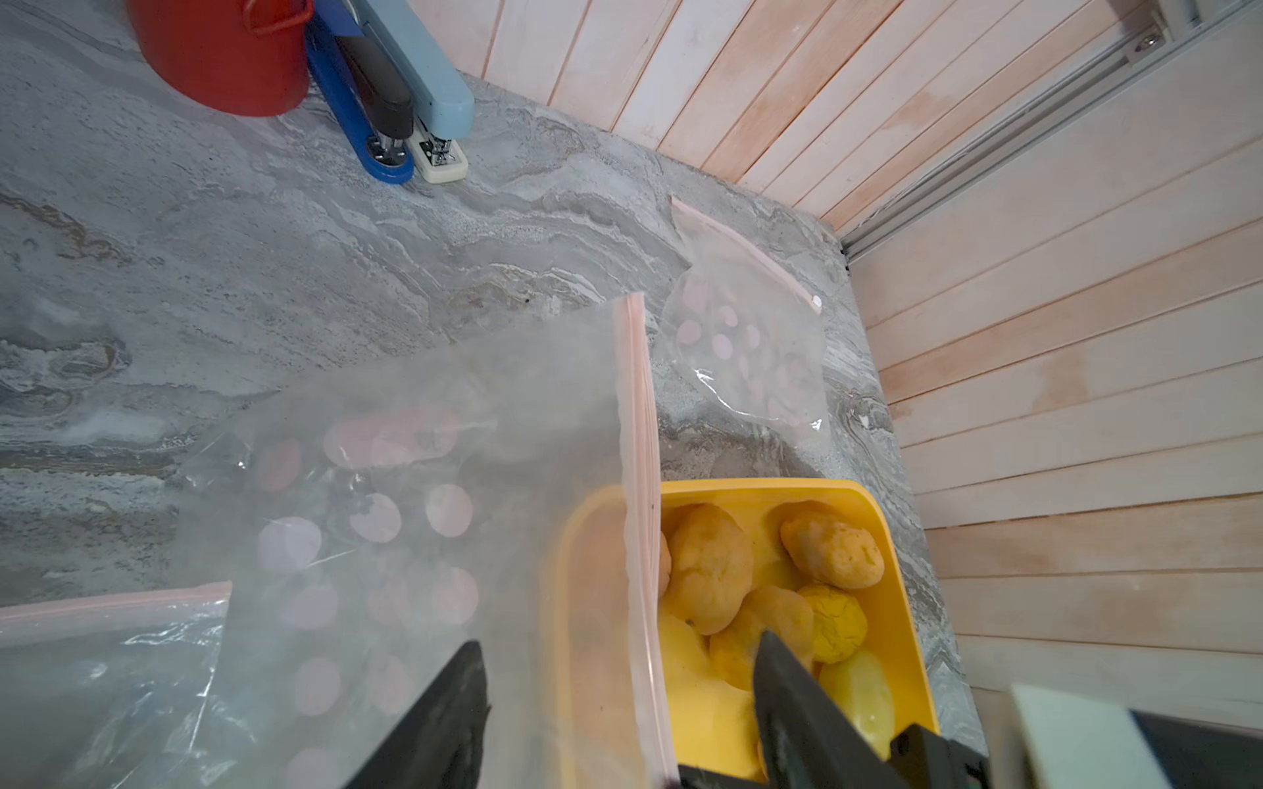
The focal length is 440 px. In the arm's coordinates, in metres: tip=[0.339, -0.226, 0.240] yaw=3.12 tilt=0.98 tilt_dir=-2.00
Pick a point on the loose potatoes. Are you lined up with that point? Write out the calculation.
Loose potatoes: pixel (710, 567)
Where the gripper would land if lowered straight down: (436, 622)
Gap right in the picture ≈ 0.166 m
Gap up in the picture ≈ 0.032 m
Picture right, in the arm's axes = (cos(yaw), sin(yaw)) = (cos(3.12), sin(3.12)) = (-1.000, 0.022)
Picture up, in the arm's axes = (-sin(yaw), cos(yaw)) = (-0.022, -1.000)
Move = gap right × picture right + gap up × picture up = 0.166 × (-1.000, 0.022) + 0.032 × (-0.022, -1.000) = (-0.167, -0.028) m
Target = tip + move = (0.339, -0.226) + (-0.167, -0.028) = (0.172, -0.254) m
Length of the move = √((-0.167)² + (-0.028)²) = 0.169 m
Lined up (within 0.02 m)? 0.169 ≥ 0.02, so no
